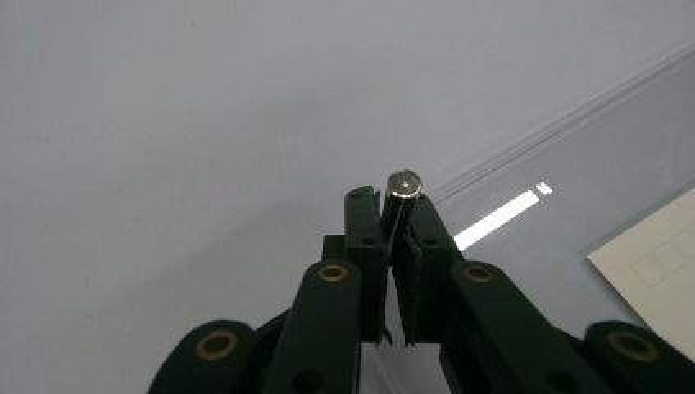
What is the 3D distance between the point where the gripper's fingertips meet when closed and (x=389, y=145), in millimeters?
50

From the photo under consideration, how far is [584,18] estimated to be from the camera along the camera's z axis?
0.631ft

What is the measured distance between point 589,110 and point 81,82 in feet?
0.791

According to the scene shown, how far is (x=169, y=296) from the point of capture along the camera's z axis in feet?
0.407

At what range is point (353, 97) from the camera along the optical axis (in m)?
0.166

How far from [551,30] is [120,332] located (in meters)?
0.238

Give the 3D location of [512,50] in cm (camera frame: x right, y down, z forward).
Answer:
(8.4, -7.5, 18.1)

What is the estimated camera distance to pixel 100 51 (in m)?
0.182

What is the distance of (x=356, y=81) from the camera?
0.171 meters

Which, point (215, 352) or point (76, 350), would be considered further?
point (76, 350)

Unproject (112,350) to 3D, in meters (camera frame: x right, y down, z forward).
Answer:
(-0.077, 0.050, 0.116)

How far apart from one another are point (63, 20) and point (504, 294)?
0.826ft

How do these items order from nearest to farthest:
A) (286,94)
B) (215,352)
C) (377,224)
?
(215,352) < (377,224) < (286,94)

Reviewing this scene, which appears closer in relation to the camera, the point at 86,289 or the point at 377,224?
the point at 377,224

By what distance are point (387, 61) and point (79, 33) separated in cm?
16.5

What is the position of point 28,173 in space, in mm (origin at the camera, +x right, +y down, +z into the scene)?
(-134, -10, 148)

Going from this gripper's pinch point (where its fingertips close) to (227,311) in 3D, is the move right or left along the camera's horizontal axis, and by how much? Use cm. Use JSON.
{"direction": "left", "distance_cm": 5.1}

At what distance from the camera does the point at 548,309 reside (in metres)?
0.121

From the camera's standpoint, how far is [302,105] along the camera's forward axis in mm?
164

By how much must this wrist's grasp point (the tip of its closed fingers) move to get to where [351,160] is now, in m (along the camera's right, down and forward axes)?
(-0.008, -0.023, 0.036)

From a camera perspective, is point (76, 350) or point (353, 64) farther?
point (353, 64)

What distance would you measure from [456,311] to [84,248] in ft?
0.444

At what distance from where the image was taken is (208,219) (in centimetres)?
13.8

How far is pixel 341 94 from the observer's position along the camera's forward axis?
0.167 metres

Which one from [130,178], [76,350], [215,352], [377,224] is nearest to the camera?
[215,352]

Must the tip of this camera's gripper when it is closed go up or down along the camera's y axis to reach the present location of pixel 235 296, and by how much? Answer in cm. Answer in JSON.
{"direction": "down", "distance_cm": 2.7}

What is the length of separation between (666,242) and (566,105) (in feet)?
0.227
